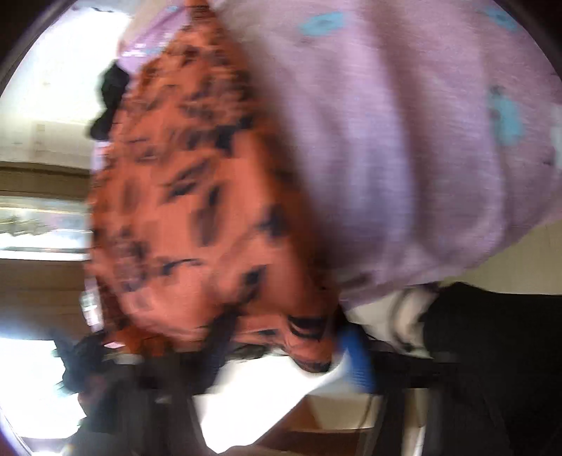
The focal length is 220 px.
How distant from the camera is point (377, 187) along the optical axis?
0.077 metres

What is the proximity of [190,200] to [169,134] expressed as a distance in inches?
1.80

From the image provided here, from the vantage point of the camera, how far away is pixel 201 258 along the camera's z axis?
0.095 m

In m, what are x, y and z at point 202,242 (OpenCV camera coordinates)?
(-0.037, -0.002, 0.092)

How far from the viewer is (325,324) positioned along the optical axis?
0.091m

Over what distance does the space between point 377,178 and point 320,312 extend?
6.0 centimetres

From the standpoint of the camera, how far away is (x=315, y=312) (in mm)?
89

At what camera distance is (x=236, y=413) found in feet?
2.286

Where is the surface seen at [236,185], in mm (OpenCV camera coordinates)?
(-19, -24, 82)

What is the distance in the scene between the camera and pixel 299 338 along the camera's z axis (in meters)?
0.090

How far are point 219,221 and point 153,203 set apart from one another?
53mm

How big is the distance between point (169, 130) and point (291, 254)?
9.6cm

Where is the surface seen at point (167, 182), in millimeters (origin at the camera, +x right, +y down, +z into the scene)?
(-62, -34, 98)

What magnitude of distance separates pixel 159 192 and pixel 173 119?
0.141 ft

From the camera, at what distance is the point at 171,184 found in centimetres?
9.7

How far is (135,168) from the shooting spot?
0.114 metres

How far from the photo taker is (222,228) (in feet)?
0.287
